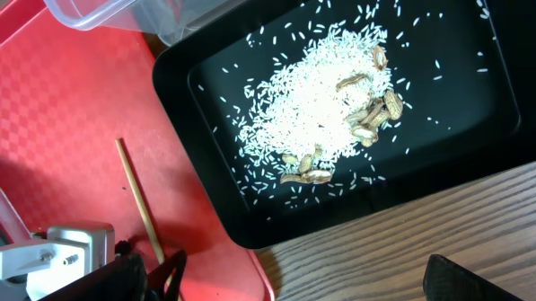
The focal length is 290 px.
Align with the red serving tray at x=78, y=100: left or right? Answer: left
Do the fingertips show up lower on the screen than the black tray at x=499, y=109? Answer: yes
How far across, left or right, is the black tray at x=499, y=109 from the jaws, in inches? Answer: right: 6.7
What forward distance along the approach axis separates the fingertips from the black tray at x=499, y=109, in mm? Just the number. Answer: 155
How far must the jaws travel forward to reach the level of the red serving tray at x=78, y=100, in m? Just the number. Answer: 0.233
